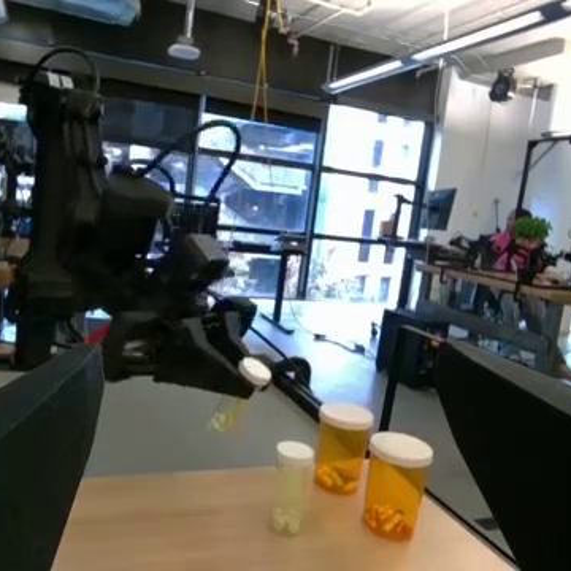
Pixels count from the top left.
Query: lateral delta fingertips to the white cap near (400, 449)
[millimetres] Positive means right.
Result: 112
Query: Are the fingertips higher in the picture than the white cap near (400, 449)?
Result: yes
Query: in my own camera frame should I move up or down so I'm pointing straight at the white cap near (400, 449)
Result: down
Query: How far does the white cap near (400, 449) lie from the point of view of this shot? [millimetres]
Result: 381
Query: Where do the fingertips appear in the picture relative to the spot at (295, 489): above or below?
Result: above
